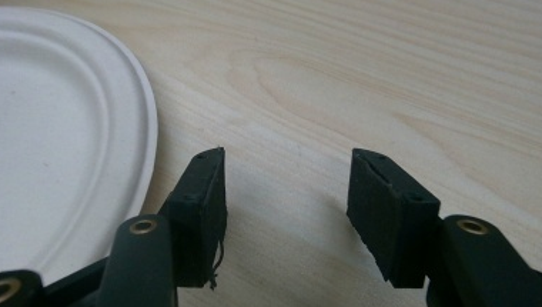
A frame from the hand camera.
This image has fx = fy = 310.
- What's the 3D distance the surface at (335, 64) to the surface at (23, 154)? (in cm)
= 14.0
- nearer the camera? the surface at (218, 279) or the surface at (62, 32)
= surface at (218, 279)
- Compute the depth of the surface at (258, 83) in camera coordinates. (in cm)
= 14.4
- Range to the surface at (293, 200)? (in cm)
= 11.5
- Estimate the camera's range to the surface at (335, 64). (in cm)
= 15.1
